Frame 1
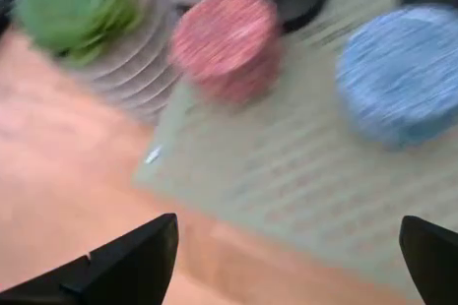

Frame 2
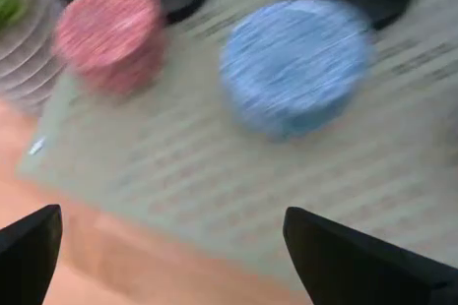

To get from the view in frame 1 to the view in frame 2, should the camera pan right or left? right
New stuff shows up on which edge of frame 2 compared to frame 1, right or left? right
